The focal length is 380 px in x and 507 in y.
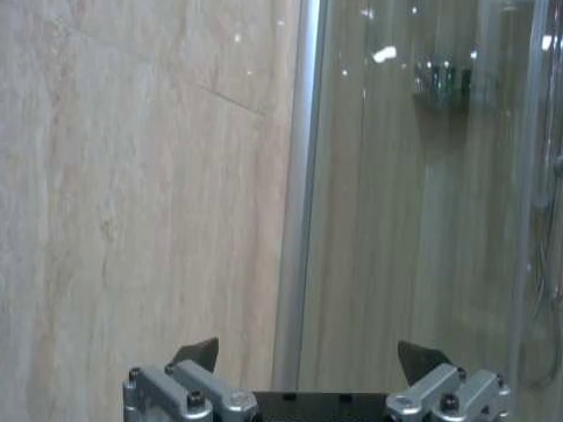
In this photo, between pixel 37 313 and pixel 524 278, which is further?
pixel 524 278

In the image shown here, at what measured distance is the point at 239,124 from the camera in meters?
0.612

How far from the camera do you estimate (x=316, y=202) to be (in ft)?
2.365

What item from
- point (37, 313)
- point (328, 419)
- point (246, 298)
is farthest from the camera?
point (246, 298)

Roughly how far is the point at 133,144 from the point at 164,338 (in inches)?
8.04

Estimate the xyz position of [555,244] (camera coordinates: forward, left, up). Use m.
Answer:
(0.512, -0.381, -0.035)

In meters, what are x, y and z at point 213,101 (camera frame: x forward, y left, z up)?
(0.569, 0.101, 0.122)

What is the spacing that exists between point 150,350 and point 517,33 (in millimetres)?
626

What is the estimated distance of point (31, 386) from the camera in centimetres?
40.4

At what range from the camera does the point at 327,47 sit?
726 millimetres

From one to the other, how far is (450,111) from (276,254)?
13.82 inches

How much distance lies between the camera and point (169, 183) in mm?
518

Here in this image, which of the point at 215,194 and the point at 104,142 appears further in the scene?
the point at 215,194

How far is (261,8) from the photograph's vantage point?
0.635 metres

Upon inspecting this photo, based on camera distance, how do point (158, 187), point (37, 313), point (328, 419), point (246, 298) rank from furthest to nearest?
point (246, 298)
point (158, 187)
point (37, 313)
point (328, 419)

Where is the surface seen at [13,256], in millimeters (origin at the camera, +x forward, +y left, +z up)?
(385, 271, -35)

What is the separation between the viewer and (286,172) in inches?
28.30

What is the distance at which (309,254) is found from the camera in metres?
0.721

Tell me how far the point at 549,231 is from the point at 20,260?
65.5 centimetres

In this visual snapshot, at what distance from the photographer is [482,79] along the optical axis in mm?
579

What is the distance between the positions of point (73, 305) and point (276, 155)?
378mm

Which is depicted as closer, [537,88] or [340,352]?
[537,88]

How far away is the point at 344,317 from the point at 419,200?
0.670 ft
